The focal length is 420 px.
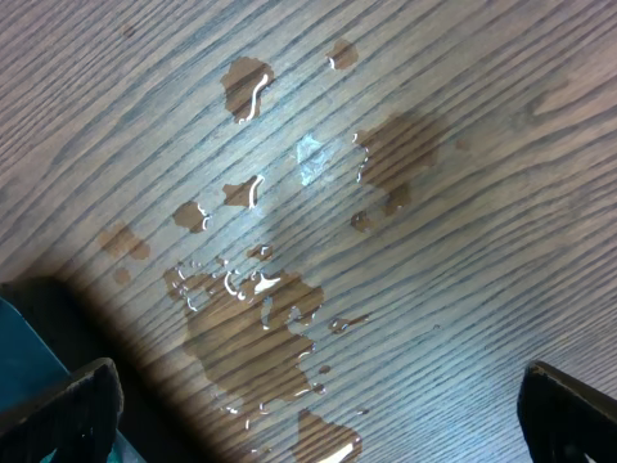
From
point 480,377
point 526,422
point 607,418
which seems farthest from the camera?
point 480,377

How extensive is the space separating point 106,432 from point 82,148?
166 mm

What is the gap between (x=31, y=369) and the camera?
0.24 metres

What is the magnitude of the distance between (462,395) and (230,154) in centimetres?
17.7

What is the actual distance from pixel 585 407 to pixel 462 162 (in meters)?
0.15

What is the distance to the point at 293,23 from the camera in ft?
0.64

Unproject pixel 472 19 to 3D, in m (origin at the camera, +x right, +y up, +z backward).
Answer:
(0.076, 0.098, -0.190)

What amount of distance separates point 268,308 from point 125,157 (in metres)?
0.11

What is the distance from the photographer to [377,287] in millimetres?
216

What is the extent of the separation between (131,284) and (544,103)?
0.746ft

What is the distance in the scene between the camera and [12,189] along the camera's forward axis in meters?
0.22

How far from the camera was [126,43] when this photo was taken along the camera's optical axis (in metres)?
0.20

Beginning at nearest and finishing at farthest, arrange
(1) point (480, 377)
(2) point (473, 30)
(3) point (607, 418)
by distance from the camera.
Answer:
(3) point (607, 418) → (2) point (473, 30) → (1) point (480, 377)

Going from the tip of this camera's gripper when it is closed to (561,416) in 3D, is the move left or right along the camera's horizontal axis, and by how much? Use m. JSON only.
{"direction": "right", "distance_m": 0.047}

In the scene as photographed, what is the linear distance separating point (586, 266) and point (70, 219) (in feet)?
0.88

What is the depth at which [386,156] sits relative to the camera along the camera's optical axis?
8.01 inches

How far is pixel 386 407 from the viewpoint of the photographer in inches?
8.97

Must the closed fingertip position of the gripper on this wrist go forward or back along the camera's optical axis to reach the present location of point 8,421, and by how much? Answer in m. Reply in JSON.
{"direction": "back", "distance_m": 0.029}

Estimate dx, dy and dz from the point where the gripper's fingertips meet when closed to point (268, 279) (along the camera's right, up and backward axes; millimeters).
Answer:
(-23, 9, -125)

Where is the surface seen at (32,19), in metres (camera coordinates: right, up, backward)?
(-0.135, 0.103, -0.204)

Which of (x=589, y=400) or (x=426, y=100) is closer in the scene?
(x=589, y=400)

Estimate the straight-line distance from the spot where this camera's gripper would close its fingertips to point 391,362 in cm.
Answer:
13.9

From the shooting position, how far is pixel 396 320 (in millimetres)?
218

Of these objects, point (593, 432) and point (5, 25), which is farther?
point (5, 25)

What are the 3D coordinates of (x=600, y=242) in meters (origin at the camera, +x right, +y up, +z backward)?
(0.146, -0.005, -0.203)

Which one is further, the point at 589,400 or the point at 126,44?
the point at 126,44

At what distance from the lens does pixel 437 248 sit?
0.21m
